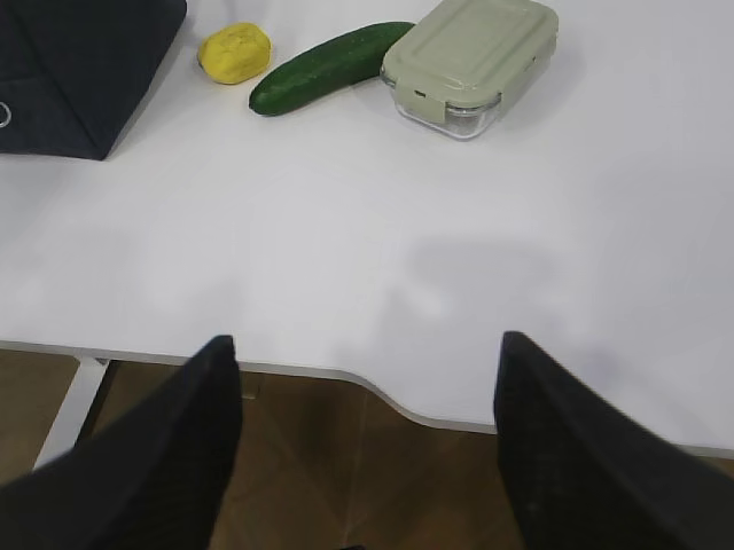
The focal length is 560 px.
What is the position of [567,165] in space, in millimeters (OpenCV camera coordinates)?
(155, -69, 443)

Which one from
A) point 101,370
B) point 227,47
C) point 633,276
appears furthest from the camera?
point 101,370

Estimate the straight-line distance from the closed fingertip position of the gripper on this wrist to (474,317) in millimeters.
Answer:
264

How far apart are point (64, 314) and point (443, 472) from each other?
34.74 inches

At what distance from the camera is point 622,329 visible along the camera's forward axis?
1.184ft

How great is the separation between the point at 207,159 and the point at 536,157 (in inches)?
10.83

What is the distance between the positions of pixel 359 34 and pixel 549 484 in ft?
1.563

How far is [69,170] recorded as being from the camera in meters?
0.494

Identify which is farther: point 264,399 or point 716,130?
point 264,399

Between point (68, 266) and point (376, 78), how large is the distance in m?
0.308

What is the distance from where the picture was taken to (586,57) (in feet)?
1.691

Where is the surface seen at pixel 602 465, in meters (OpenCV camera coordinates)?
(0.030, 0.027, 0.072)

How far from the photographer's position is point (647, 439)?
0.080m

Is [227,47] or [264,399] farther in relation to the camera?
[264,399]

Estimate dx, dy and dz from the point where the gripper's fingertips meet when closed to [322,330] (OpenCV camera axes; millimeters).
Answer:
(-30, 26, 259)

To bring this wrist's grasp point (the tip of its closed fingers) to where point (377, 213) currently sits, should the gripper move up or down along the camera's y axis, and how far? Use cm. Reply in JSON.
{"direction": "up", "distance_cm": 5.7}

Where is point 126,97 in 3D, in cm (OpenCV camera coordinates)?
(-21.7, -13.9, 50.6)

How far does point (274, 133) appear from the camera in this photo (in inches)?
19.57

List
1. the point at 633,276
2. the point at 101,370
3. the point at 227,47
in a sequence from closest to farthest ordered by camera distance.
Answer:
the point at 633,276
the point at 227,47
the point at 101,370

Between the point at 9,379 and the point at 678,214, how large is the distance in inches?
53.58

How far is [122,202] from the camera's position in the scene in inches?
18.35

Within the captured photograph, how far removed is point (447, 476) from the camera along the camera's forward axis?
1108mm

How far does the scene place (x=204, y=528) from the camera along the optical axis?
0.324 ft

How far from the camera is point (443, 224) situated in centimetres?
42.2

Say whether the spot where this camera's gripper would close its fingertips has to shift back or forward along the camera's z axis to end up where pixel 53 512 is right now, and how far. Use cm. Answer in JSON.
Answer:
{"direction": "back", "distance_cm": 5.9}

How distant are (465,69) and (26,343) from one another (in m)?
0.375

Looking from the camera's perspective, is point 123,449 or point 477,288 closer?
point 123,449
